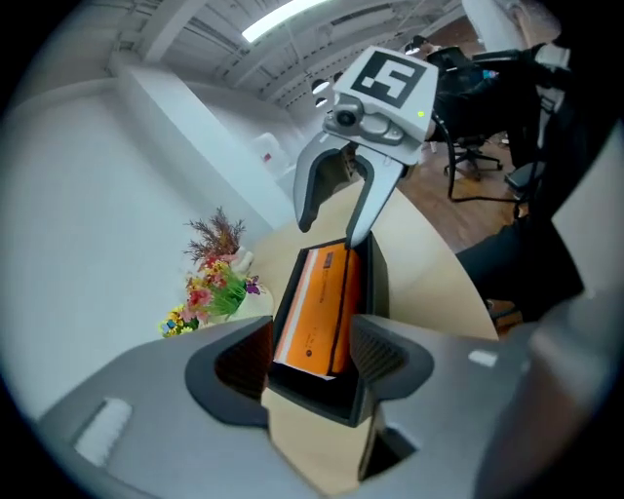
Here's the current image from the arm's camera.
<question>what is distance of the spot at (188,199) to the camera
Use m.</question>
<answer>0.768 m from the camera.</answer>
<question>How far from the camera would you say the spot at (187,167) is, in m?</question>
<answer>Close to 0.715 m.</answer>
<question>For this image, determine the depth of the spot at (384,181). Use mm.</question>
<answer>I'd estimate 118 mm.</answer>
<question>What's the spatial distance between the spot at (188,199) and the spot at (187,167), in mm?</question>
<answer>Roughly 216 mm.</answer>
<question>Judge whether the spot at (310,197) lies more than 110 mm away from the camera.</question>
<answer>yes</answer>
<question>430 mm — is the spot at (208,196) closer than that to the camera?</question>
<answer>no</answer>
